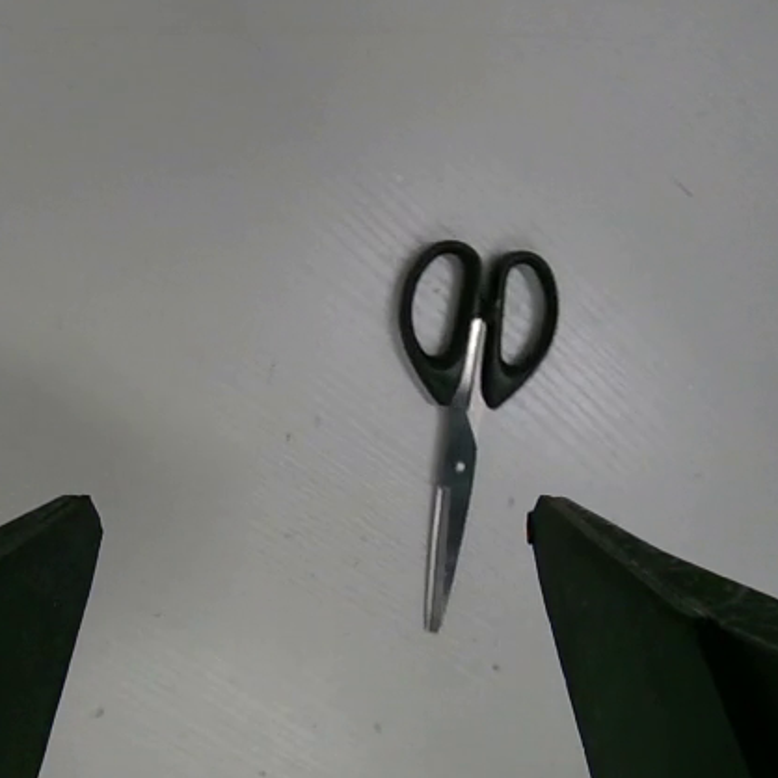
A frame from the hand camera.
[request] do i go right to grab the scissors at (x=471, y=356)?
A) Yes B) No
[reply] A
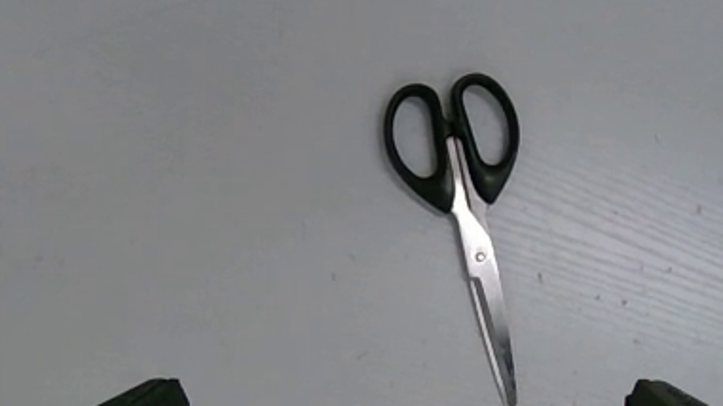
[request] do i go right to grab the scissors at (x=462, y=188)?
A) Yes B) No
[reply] A
